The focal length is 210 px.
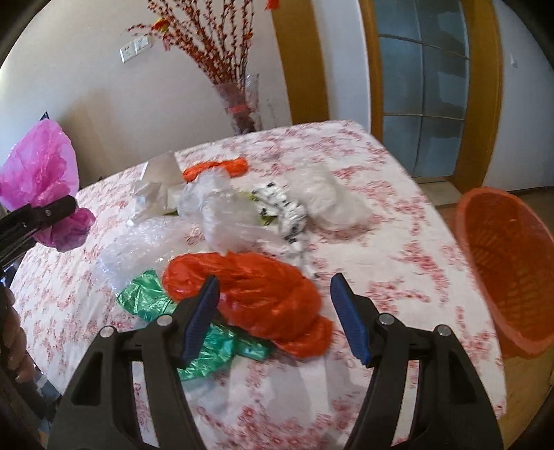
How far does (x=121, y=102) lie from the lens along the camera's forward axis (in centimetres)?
68.8

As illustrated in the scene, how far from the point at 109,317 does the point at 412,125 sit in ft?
5.24

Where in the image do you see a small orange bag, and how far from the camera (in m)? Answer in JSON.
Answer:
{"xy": [235, 167], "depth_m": 0.324}

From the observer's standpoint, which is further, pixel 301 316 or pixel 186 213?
pixel 186 213

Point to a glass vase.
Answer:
(243, 103)

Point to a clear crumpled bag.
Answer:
(221, 215)

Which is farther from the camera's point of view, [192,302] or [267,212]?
[267,212]

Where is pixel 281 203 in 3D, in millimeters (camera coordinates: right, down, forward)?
(6, -26, 237)

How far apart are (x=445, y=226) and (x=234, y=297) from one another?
0.23m

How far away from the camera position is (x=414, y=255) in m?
0.17

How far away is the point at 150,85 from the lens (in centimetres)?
66.4

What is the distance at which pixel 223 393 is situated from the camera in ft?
0.38

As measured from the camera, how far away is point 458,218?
0.20 metres

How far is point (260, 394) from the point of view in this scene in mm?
113

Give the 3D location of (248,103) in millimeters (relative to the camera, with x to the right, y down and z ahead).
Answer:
(-74, -339, 515)

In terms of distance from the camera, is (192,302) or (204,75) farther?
(204,75)

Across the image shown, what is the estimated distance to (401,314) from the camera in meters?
0.14

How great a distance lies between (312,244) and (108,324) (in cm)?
24.4

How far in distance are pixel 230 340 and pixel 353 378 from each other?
92mm

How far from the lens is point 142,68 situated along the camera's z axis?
597mm

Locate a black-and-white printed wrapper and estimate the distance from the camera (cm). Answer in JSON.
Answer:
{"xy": [287, 210], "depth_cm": 21.6}

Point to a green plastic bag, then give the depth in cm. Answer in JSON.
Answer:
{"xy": [148, 298], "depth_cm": 15.0}

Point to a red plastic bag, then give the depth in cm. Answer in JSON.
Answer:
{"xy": [262, 298], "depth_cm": 12.4}
